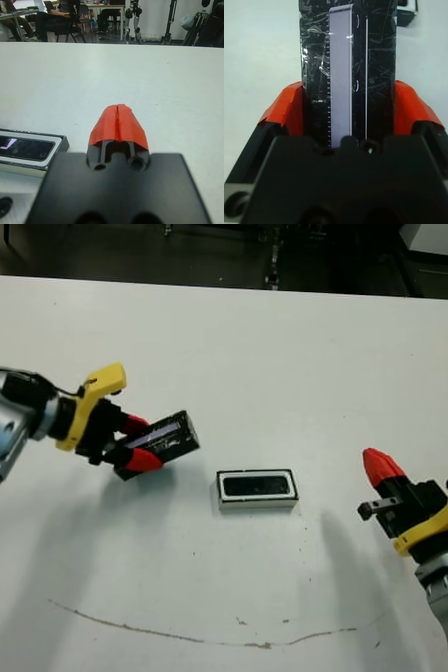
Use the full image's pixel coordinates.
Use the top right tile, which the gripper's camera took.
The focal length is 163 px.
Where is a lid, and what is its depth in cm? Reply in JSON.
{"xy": [347, 61], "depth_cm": 10.9}
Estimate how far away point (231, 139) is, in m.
0.14
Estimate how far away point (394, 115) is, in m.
0.11
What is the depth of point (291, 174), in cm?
4.9
